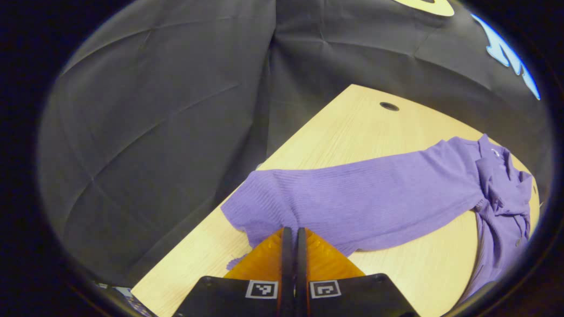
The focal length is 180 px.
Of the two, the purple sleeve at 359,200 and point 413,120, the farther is point 413,120.
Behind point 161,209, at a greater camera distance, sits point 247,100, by 23.0 centimeters.
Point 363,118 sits 33.3 centimeters from the camera.
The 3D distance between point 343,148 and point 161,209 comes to 61.7 centimeters.
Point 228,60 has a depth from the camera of 54.0 centimeters.
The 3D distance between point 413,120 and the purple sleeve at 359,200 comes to 35.0 centimeters.
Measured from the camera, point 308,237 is 12.1 centimeters away.
